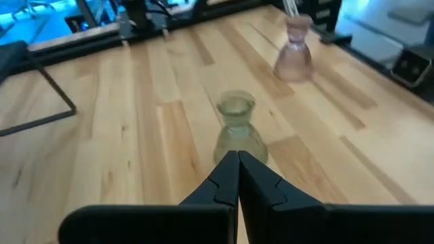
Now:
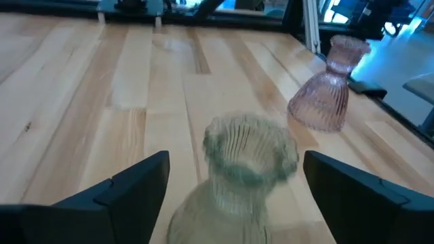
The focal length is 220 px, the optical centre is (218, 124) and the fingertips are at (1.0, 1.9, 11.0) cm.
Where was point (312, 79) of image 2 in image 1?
[283, 49]
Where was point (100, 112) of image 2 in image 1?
[155, 109]
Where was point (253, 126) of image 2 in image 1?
[235, 95]
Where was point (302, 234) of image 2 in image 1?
[287, 143]
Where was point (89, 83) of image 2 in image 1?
[141, 93]
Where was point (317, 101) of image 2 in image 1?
[289, 63]
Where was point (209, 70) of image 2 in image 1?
[213, 60]
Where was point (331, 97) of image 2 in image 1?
[298, 58]
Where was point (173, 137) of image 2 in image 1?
[203, 111]
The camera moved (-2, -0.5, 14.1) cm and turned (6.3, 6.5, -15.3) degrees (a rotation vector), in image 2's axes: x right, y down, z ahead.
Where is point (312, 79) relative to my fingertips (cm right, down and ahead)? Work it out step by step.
Match in image 1: (283, 49)
Lens distortion: small
With the camera's turn undone = (283, 49) rotated by (-6.3, -6.5, 15.3) degrees = (269, 92)
Shift in x = 269 - 312 = -43 px
Pixels from centre = 269 - 218 = 51 px
Depth = (focal length * move right - pixels from centre * move ahead) / shift = (220 * (-2) - 51 * 14.1) / (-43) = (-440 - 719.1) / (-43) = -1159.1 / (-43) = 27.0 cm
Right of the camera = (x - centre x) * depth / focal length = (312 - 218) * 27.0 / 220 = 11.5 cm
Down from the camera = (y - centre y) * depth / focal length = (79 - 124) * 27.0 / 220 = -5.5 cm
Offset = (right, down, depth) - fingertips = (11.5, -5.5, 27.0) - (1.0, 1.9, 11.0) = (10.5, -7.4, 16.0) cm
Between the fingers? no
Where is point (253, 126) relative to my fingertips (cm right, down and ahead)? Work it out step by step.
Match in image 1: (235, 95)
Lens distortion: small
With the camera's turn undone = (235, 95) rotated by (-6.3, -6.5, 15.3) degrees = (214, 121)
Shift in x = 214 - 253 = -39 px
Pixels from centre = 214 - 218 = -4 px
Depth = (focal length * move right - pixels from centre * move ahead) / shift = (220 * (-2) - (-4) * 14.1) / (-39) = (-440 - (-56.4)) / (-39) = -383.6 / (-39) = 9.8 cm
Right of the camera = (x - centre x) * depth / focal length = (253 - 218) * 9.8 / 220 = 1.6 cm
Down from the camera = (y - centre y) * depth / focal length = (126 - 124) * 9.8 / 220 = 0.1 cm
Offset = (right, down, depth) - fingertips = (1.6, 0.1, 9.8) - (1.0, 1.9, 11.0) = (0.6, -1.8, -1.2) cm
Between the fingers? no
